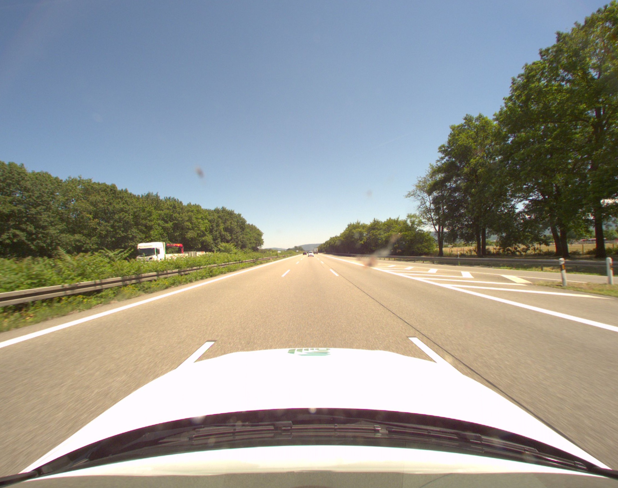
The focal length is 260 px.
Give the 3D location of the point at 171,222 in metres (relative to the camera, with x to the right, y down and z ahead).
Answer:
(-36.65, -5.64, 69.05)

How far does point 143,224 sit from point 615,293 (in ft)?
229

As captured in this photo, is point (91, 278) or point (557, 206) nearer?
point (91, 278)

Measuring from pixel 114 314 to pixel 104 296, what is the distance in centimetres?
289

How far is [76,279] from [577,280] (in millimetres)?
19818

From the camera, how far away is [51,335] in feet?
16.2

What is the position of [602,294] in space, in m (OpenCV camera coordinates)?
(9.31, 1.59, 8.41)

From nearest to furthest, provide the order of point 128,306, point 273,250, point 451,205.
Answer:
1. point 128,306
2. point 451,205
3. point 273,250

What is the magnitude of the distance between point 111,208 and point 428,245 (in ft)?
213

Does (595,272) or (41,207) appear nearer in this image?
(595,272)

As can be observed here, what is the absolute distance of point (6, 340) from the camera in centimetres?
471

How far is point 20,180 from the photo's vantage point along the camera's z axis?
39.7m

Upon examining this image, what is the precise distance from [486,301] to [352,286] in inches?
194

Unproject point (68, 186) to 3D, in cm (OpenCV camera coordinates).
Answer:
(-4435, -1042, 4796)

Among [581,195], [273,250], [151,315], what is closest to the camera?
[151,315]

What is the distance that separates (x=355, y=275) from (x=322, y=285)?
4946mm

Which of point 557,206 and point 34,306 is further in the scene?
point 557,206

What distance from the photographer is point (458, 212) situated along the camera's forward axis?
125ft

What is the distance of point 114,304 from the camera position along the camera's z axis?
7853mm

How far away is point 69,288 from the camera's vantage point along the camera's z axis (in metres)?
7.41

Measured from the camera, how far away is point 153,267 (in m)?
11.6

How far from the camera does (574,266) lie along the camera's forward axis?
746 inches

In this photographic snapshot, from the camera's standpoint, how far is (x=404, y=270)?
63.8 feet
